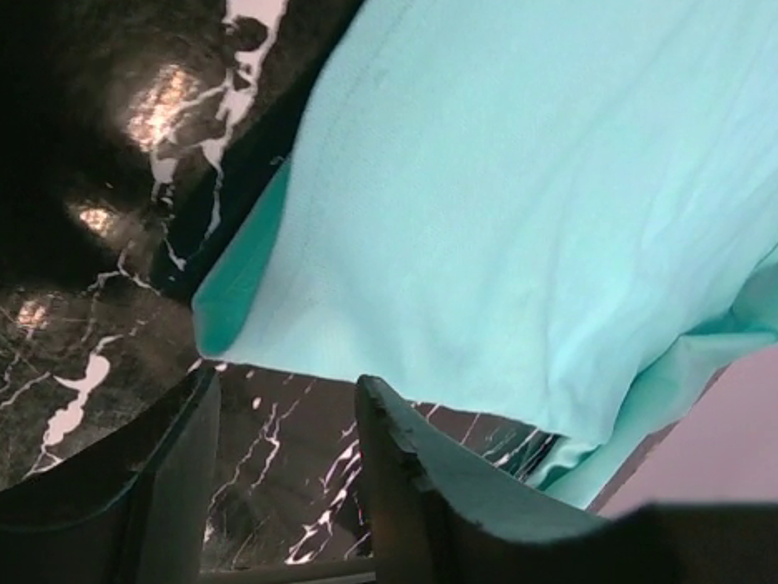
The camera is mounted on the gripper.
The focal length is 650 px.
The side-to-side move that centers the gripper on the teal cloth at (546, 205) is 0.10 m to the right.
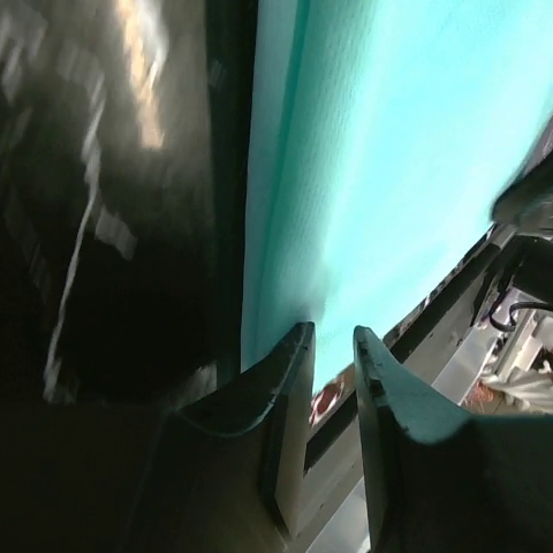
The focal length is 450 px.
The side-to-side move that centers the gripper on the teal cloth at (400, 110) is 0.02 m to the right.
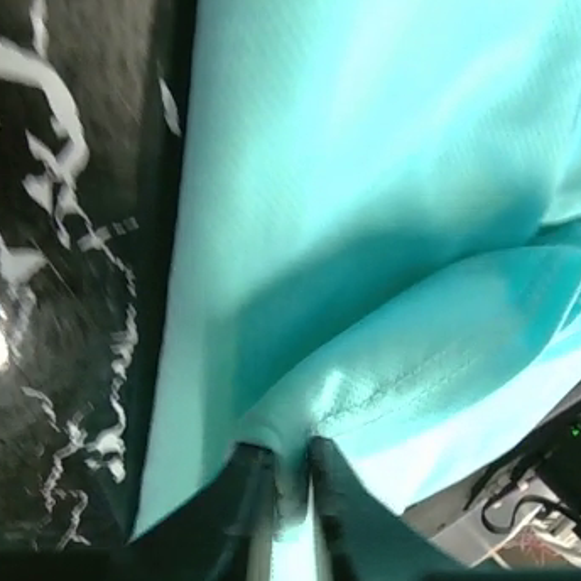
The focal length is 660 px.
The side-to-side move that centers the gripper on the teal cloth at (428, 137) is 0.03 m to the right.
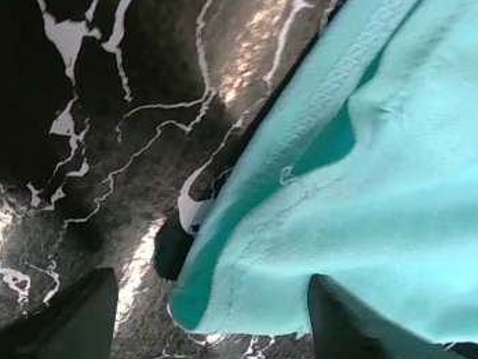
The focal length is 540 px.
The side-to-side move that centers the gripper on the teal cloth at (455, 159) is 0.08 m to the right.
